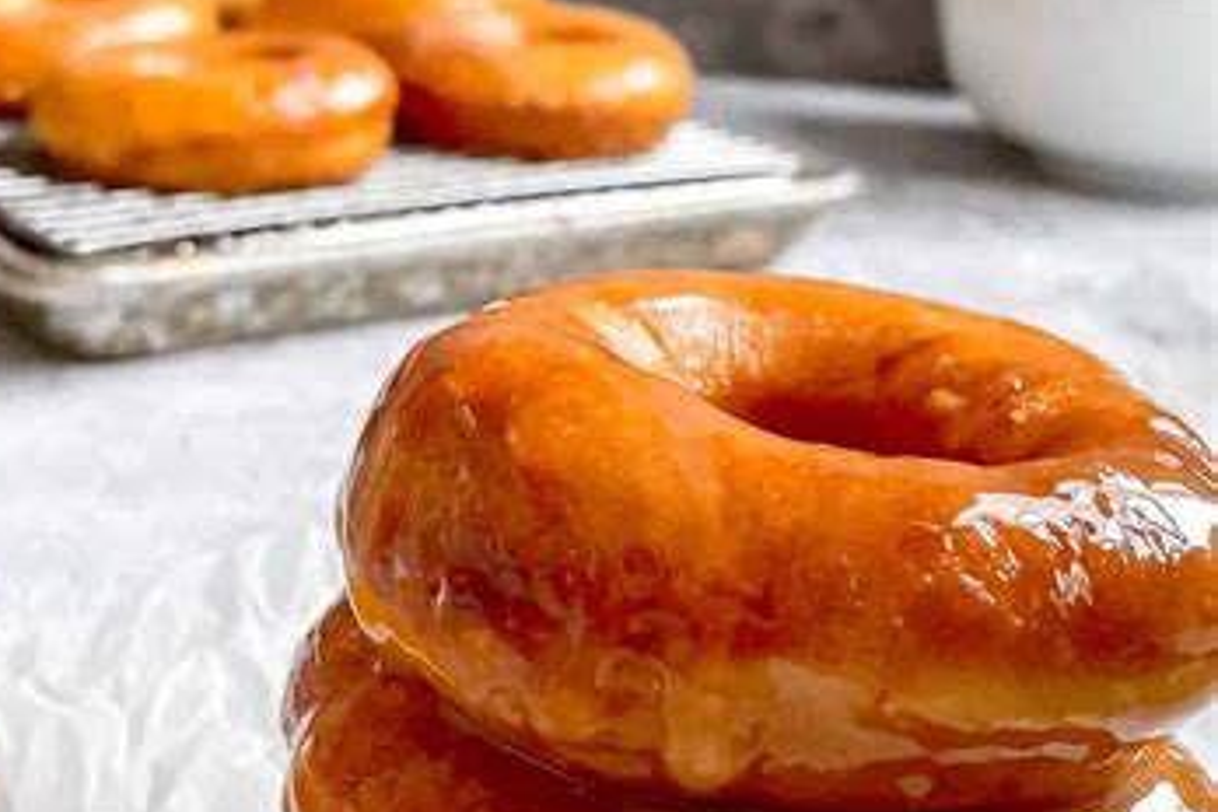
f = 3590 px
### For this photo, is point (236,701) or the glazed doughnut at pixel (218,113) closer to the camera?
point (236,701)

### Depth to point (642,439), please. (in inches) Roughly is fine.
around 21 in

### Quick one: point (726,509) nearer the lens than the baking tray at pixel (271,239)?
yes

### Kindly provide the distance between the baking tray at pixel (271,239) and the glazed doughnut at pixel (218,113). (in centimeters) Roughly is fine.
around 4 cm

